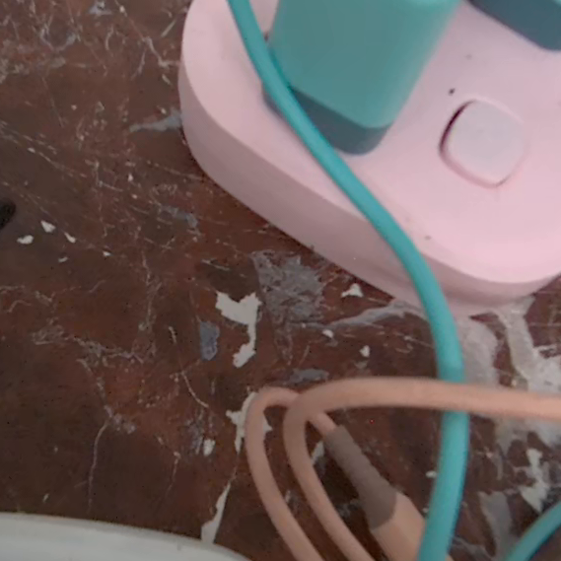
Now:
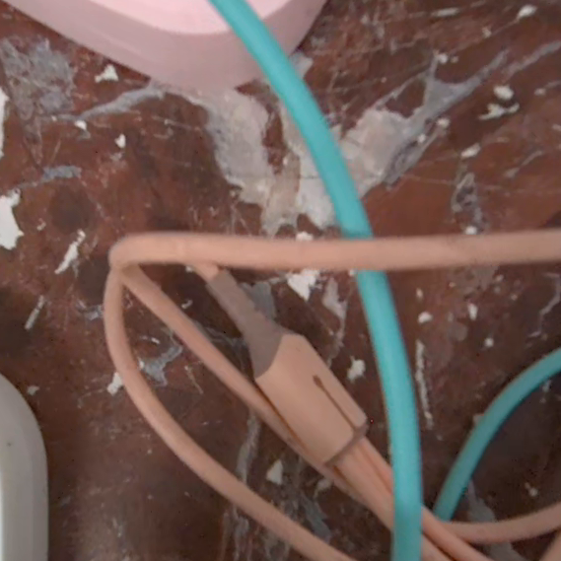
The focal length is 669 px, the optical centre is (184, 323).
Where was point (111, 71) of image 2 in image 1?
[357, 288]
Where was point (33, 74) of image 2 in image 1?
[284, 284]
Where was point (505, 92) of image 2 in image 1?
out of view
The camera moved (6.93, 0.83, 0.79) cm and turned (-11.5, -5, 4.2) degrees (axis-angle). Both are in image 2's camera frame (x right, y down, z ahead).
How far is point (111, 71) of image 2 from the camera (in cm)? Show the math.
Match in image 1: (357, 288)
Lens distortion: small, but non-square pixels can throw off triangulation
Depth ≈ 14.5 cm
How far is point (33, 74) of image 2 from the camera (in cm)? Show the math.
Match in image 1: (284, 284)
Lens distortion: small, but non-square pixels can throw off triangulation
Depth ≈ 14.6 cm
